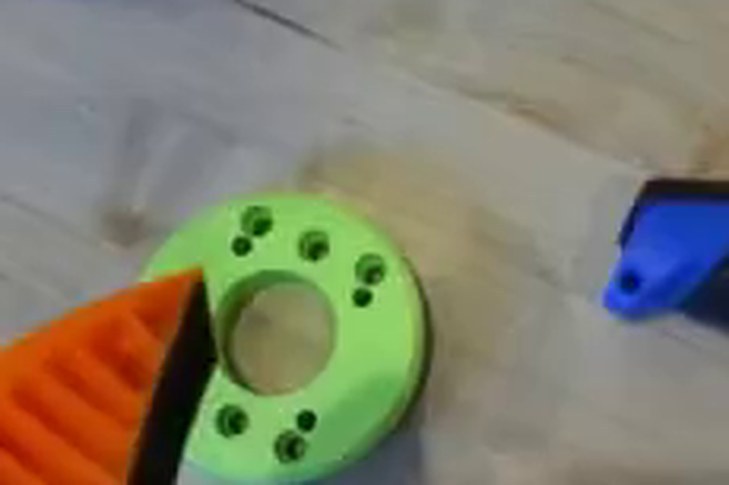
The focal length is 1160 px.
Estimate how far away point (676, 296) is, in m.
0.339
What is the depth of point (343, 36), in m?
0.386
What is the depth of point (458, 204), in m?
0.374
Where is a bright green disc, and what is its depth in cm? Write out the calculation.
Position in the image: (277, 239)
Opposite edges: (264, 197), (327, 475)
Apparent span = sqrt((327 - 264)^2 + (475 - 197)^2) = 285 px
Physical span: about 8.7 cm
Depth = focal length * physical span / apparent span = 1160 * 8.7 / 285 = 35.4 cm
